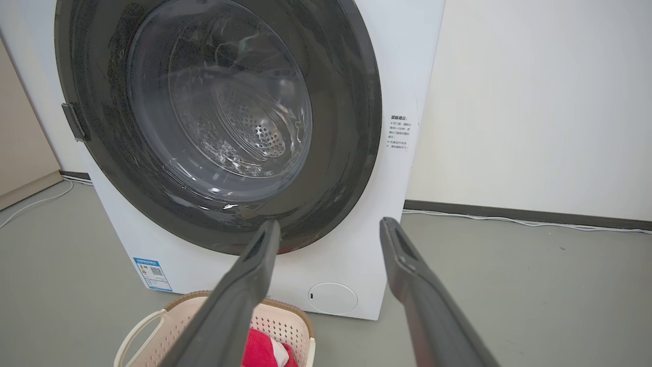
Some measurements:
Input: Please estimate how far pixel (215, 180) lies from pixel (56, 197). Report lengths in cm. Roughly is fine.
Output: 131
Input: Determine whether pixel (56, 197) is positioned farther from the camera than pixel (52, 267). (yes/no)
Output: Yes
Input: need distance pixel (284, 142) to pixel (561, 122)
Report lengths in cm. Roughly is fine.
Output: 100
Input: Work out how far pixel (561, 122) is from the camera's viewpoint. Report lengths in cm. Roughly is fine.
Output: 84
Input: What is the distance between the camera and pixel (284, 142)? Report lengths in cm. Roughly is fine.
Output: 43
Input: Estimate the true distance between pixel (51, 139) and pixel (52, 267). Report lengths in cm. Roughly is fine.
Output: 88
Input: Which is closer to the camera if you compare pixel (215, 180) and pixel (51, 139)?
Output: pixel (215, 180)
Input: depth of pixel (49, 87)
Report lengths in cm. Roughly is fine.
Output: 40
